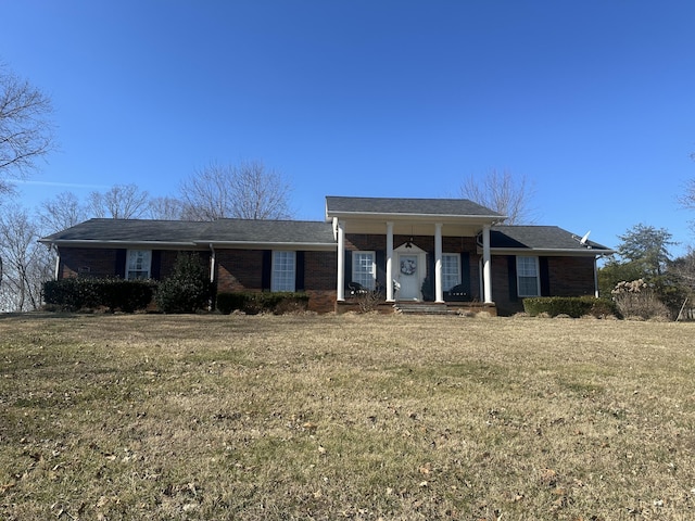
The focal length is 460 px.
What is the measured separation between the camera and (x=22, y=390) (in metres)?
5.21

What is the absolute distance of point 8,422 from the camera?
165 inches

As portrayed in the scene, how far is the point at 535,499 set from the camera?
9.84ft

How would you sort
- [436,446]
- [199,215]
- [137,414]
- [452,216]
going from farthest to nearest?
[199,215] → [452,216] → [137,414] → [436,446]

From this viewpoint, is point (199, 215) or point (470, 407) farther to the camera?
point (199, 215)

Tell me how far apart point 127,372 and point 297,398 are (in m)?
2.58

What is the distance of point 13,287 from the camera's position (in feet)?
119

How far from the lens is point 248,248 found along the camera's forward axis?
60.1 feet

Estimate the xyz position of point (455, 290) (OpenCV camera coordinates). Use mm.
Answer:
(4419, 1221, 18719)

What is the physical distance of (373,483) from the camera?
317cm

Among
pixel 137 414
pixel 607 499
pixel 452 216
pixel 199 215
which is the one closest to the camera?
pixel 607 499

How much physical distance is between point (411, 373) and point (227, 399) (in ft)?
8.35

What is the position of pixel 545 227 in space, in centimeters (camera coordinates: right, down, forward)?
(961, -161, 2219)

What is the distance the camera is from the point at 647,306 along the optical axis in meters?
16.2

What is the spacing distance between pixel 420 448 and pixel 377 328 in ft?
24.6

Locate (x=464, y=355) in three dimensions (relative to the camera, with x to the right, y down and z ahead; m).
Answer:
(1.94, 1.58, 7.62)

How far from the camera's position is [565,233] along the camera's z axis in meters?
21.3

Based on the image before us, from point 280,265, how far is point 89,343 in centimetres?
1064

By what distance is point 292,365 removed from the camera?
6.70 meters

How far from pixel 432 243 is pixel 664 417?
14.8 metres

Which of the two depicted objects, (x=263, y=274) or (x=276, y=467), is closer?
(x=276, y=467)

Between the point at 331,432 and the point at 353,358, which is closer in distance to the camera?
the point at 331,432

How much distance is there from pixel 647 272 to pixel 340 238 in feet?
78.9
